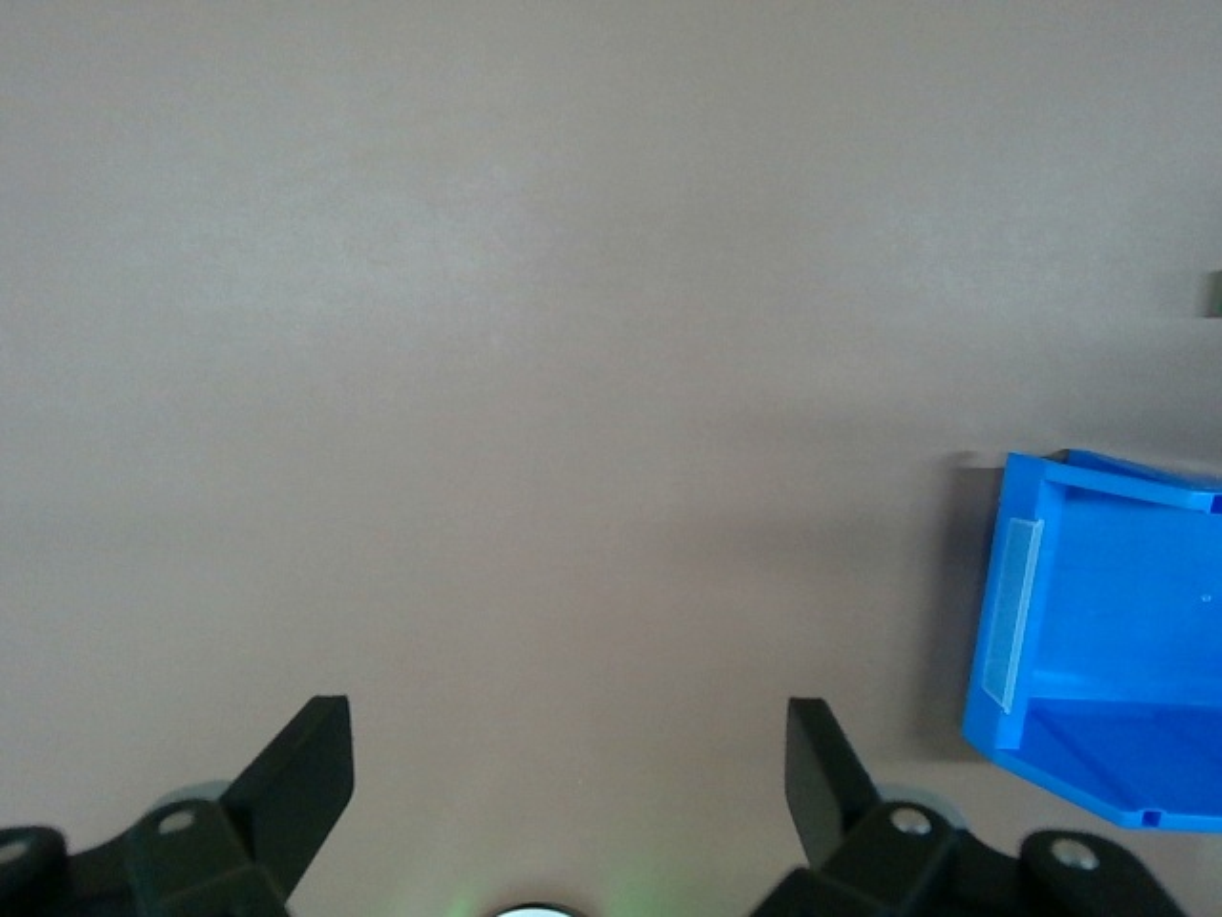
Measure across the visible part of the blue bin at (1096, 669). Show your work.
True span ~ 26.4 cm
Opposite edges: (1093, 453), (1093, 810)
Span in the image = 810 - 453 = 357 px
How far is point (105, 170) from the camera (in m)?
0.57
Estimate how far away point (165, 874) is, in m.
0.10
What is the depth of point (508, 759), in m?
0.66
